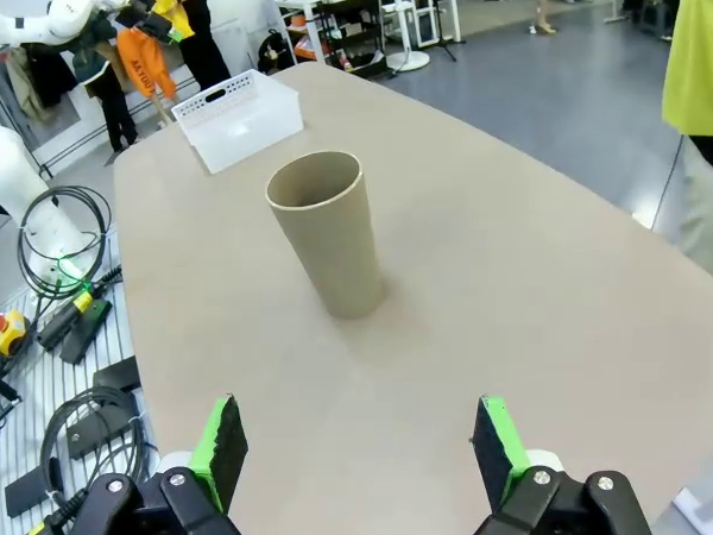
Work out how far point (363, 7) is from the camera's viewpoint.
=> Estimated at 2700 mm.
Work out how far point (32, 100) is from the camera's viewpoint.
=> Estimated at 2801 mm.
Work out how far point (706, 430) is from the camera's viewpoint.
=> Estimated at 268 mm.
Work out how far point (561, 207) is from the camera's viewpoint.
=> Estimated at 495 mm.
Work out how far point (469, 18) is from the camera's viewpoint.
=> Estimated at 3883 mm.
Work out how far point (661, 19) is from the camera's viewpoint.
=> Estimated at 3023 mm.
